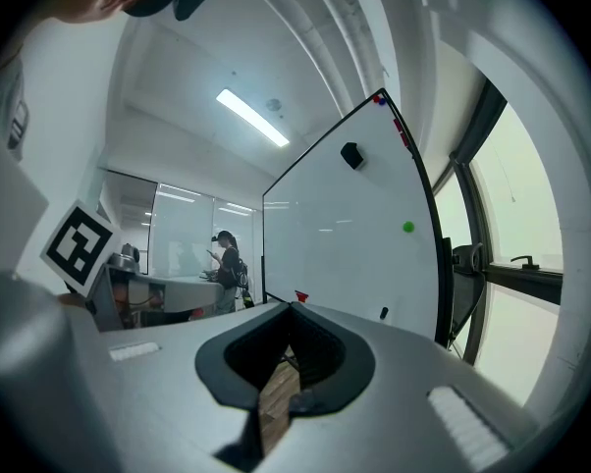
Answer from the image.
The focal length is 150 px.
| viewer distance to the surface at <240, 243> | 311.4 centimeters |
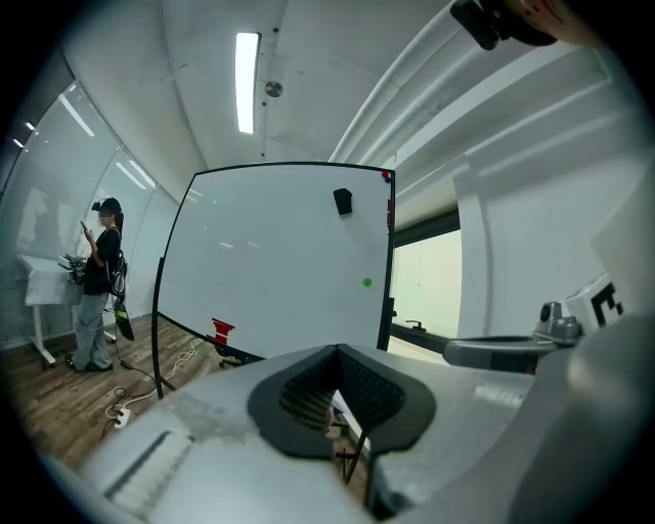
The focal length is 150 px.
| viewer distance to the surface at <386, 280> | 53.9 centimeters |
